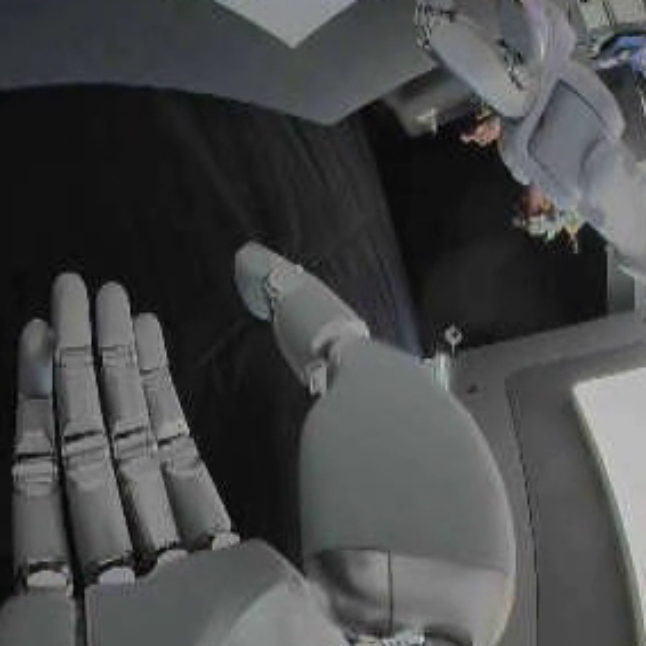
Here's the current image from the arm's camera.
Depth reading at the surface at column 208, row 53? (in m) 0.25
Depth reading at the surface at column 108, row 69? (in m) 0.18
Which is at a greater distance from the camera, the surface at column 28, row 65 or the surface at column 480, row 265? surface at column 480, row 265
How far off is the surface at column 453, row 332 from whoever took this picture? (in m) 2.96
